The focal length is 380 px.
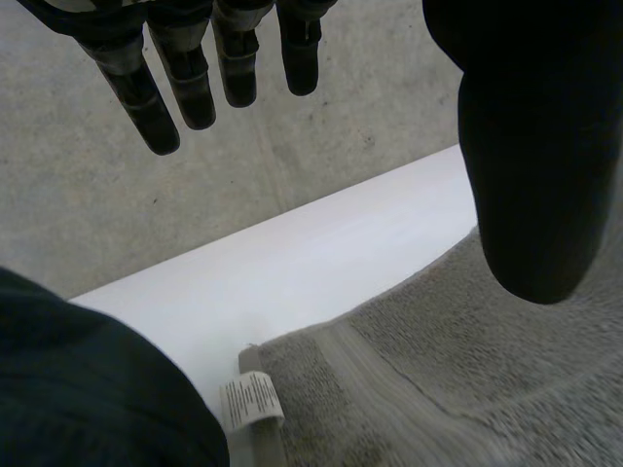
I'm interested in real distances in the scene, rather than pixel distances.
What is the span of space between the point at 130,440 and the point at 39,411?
0.126 feet

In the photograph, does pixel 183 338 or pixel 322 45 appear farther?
pixel 322 45

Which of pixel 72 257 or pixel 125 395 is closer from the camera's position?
pixel 125 395

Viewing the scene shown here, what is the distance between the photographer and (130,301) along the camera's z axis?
53.1 centimetres

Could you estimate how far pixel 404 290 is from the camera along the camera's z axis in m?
0.36

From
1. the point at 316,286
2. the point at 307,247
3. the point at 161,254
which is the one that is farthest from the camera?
the point at 161,254

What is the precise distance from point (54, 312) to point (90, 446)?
0.07 m

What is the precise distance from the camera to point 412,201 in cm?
58.6

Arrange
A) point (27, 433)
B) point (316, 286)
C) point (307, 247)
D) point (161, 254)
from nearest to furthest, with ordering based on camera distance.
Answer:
point (27, 433), point (316, 286), point (307, 247), point (161, 254)

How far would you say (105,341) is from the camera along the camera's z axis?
0.629 ft

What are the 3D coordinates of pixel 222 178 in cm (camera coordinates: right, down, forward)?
(-15.6, -10.1, 66.1)

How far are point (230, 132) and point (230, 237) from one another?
181mm

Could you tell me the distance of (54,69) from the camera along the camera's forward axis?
1.726 feet

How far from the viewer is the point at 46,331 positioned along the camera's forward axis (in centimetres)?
18.0

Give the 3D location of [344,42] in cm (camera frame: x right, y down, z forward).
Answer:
(5.8, -35.9, 70.1)

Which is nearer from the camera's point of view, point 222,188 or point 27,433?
point 27,433

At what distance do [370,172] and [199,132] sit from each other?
1.142 feet

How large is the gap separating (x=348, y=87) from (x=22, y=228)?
1.922 feet

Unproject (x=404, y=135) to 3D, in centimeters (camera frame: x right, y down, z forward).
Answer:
(19.4, -21.4, 80.5)

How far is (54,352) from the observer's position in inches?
7.03

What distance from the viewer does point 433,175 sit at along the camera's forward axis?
2.250 ft

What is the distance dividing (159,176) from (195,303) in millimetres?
253

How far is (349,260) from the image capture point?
1.505 feet
